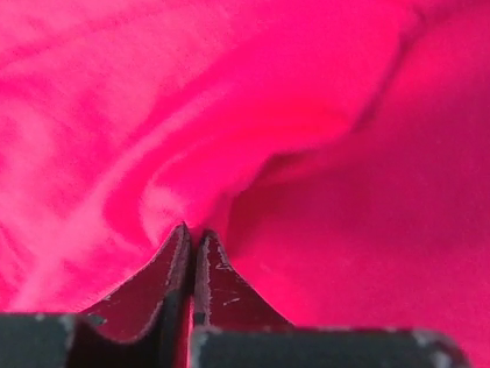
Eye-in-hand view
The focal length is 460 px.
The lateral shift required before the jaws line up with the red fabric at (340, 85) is 4 cm to the right.
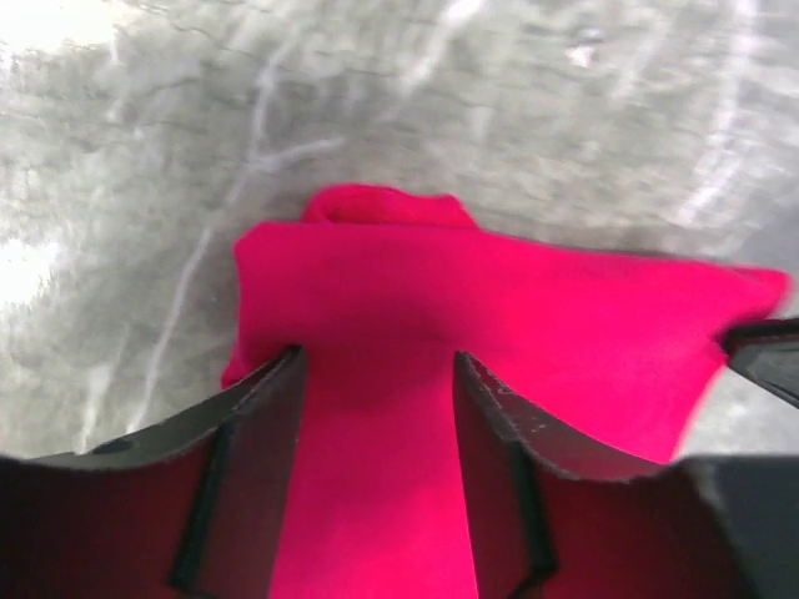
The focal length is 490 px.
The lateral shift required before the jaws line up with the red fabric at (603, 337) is 9 cm to the right.
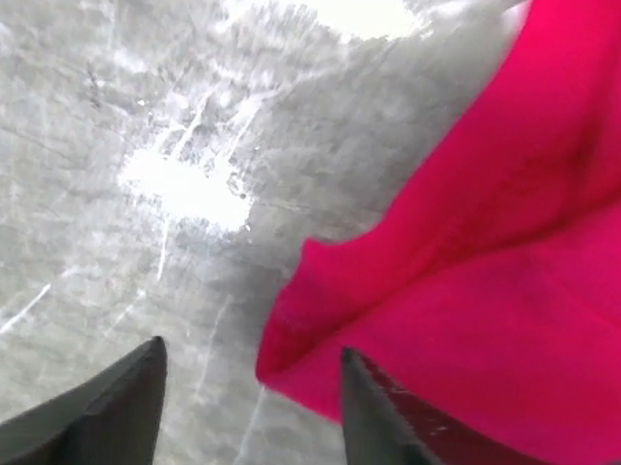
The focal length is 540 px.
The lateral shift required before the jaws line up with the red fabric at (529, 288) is 8 cm to the right.
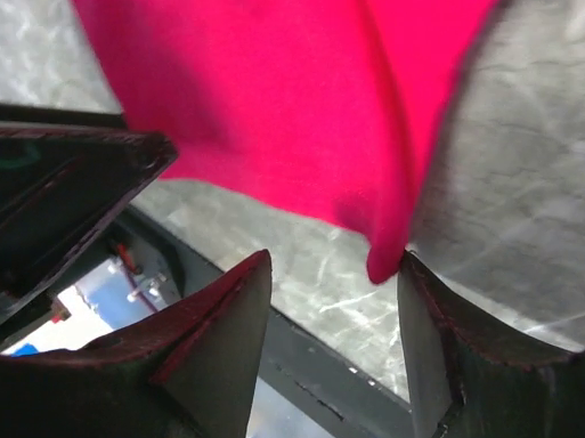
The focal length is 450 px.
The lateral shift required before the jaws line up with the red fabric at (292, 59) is 1 cm to the left.
